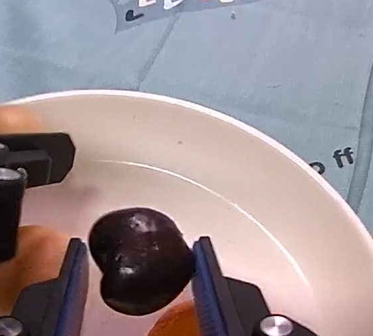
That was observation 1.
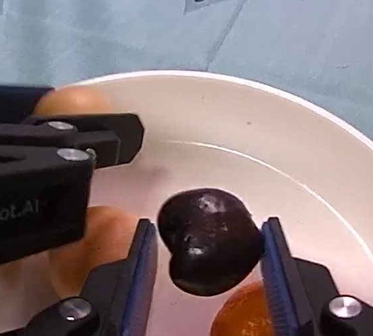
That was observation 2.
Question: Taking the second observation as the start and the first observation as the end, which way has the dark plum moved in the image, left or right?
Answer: left

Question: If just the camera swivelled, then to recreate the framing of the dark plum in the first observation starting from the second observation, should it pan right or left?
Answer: right

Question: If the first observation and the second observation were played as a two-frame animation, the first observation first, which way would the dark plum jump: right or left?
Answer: right

